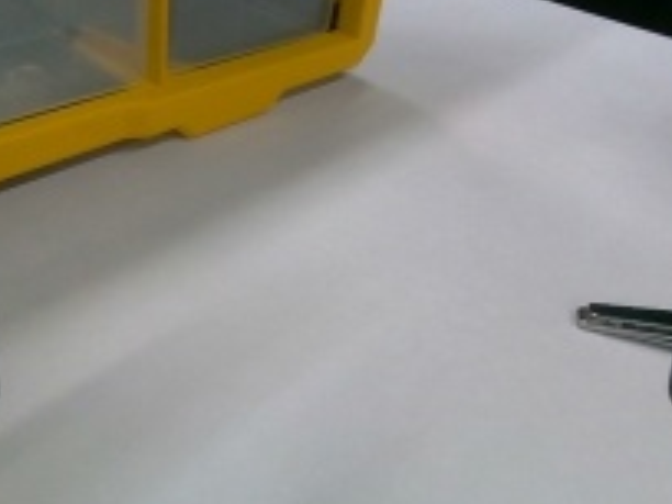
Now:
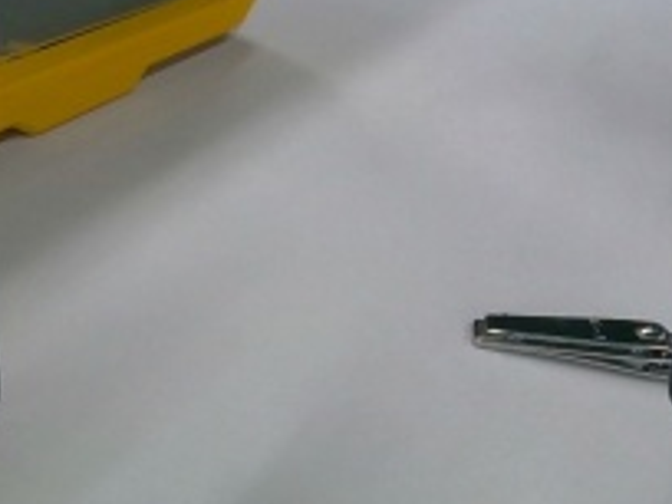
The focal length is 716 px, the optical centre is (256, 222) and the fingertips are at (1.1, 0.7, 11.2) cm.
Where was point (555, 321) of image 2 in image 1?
[649, 311]
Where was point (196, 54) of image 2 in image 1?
[321, 85]
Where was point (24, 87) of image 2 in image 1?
[188, 96]
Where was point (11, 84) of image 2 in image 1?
[179, 92]
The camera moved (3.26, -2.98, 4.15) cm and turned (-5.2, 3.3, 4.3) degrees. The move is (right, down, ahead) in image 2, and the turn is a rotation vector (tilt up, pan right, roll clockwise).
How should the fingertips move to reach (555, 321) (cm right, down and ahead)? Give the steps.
Same point in image 1: (649, 311)
Lens distortion: small
With the camera's turn undone = (649, 311) rotated by (5.2, -3.3, -4.3) degrees = (598, 217)
Disparity in y = 217 - 321 = -104 px
Pixels from centre = 217 - 222 = -5 px
Depth = (focal length · move down - pixels from centre · move ahead) / disparity = (716 · (-2.98) - (-5) · 4.15) / (-104) = (-2133.68 - (-20.75)) / (-104) = -2112.93 / (-104) = 20.3 cm
Right of the camera = (x - centre x) · depth / focal length = (555 - 256) · 20.3 / 716 = 8.5 cm
Down from the camera = (y - centre y) · depth / focal length = (321 - 222) · 20.3 / 716 = 2.8 cm
From the fingertips = (right, down, depth) - fingertips = (8.5, 2.8, 20.3) - (1.1, 0.7, 11.2) = (7.4, 2.1, 9.1) cm
Would the fingertips close on that exact spot? no
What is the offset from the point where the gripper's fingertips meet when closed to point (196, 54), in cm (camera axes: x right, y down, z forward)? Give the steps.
Same point in image 1: (321, 85)
Lens distortion: small
With the camera's turn undone = (321, 85) rotated by (5.2, -3.3, -4.3) degrees = (267, 14)
Disparity in x = 267 - 196 = 71 px
Pixels from centre = 267 - 256 = 11 px
Depth = (focal length · move right - pixels from centre · move ahead) / disparity = (716 · 3.26 - 11 · 4.15) / 71 = (2334.16 - 45.65) / 71 = 2288.51 / 71 = 32.2 cm
Right of the camera = (x - centre x) · depth / focal length = (196 - 256) · 32.2 / 716 = -2.7 cm
Down from the camera = (y - centre y) · depth / focal length = (54 - 222) · 32.2 / 716 = -7.6 cm
From the fingertips = (right, down, depth) - fingertips = (-2.7, -7.6, 32.2) - (1.1, 0.7, 11.2) = (-3.8, -8.3, 21.0) cm
Would the fingertips close on that exact spot? no
